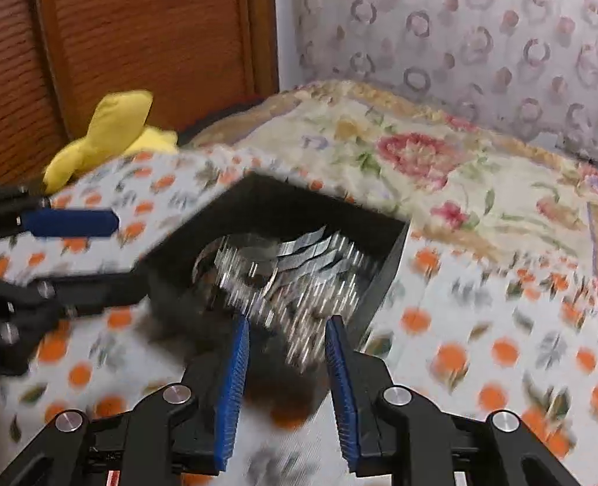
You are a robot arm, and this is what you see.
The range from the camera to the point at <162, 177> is 382mm.
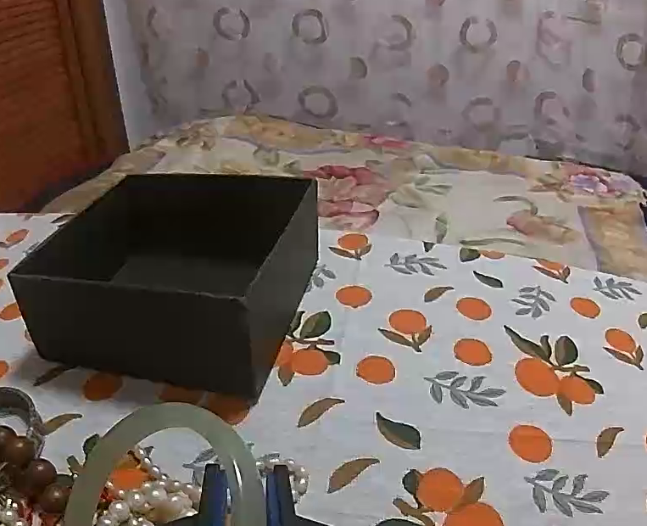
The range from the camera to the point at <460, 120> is 1997mm.
